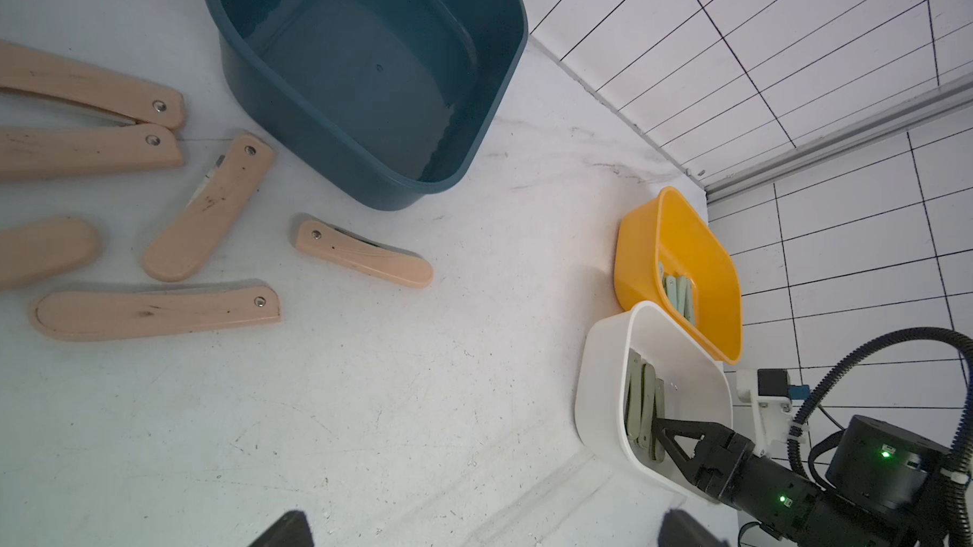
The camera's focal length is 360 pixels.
Looking at the image, is the white box near (604,387) situated on the gripper's left or right?

Right.

How far across, left or right, is the yellow box near (636,260) from the jaws?

7.3 inches to the right.

Looking down the gripper's axis, how far ahead of the tips is the peach knives near (209,205)?

That'd be 5.8 inches.

How far apart are the fingertips and the blue box near (277,81)?

My estimate: 8.4 inches.

